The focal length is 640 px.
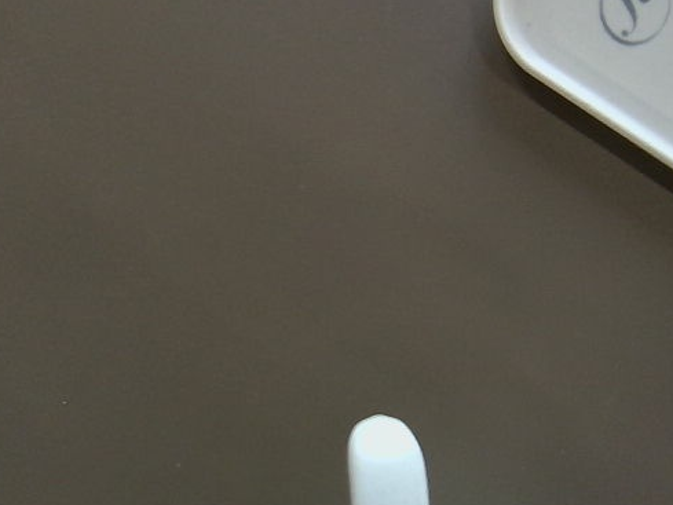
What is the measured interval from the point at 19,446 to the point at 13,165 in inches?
5.29

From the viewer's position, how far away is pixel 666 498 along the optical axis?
9.71 inches

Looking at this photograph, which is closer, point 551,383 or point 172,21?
point 551,383

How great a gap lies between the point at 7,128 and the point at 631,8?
0.270 metres

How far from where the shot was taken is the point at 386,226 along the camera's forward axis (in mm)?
264

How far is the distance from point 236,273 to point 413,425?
10.0 centimetres

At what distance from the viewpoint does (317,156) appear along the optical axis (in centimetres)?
26.8

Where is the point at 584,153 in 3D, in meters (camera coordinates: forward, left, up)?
(0.247, -0.096, 0.038)

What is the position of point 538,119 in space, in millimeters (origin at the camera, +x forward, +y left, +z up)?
(250, -79, 52)

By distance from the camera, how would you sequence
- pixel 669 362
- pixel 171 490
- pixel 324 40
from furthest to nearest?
pixel 171 490 > pixel 324 40 > pixel 669 362

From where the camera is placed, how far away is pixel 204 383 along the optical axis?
0.931ft

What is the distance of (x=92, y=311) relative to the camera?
293mm

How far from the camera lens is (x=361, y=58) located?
0.862 ft

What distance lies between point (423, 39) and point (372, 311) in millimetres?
112

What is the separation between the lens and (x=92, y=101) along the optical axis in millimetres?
287

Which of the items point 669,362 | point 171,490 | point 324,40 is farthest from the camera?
point 171,490

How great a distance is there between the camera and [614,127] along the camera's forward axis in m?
0.235

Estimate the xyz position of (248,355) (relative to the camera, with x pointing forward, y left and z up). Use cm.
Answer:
(27.9, 3.9, -4.5)

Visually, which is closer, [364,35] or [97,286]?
[364,35]

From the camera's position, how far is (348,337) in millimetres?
269

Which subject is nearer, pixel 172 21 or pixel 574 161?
pixel 574 161

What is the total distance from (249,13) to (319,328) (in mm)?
137

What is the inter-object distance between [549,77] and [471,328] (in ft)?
0.330
